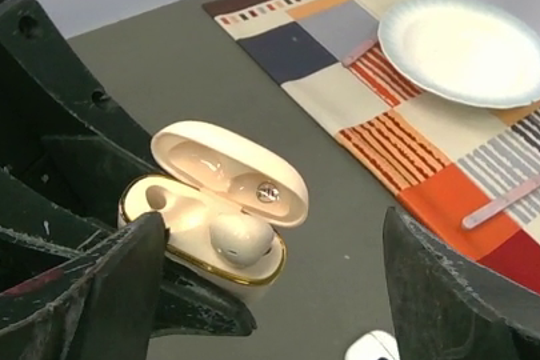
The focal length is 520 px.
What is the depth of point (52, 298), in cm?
8.5
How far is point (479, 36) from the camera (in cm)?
65.7
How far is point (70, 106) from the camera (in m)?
0.170
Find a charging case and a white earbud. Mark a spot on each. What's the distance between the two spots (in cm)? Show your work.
Charging case: pixel (224, 174), depth ≈ 16.7 cm
White earbud: pixel (242, 238), depth ≈ 15.1 cm
Gap across the image ≈ 1.9 cm
Depth gap = 16.7 - 15.1 = 1.6 cm
Straight-line distance = sqrt(gap across the image^2 + depth gap^2) = sqrt(1.9^2 + 1.6^2) = 2.5 cm
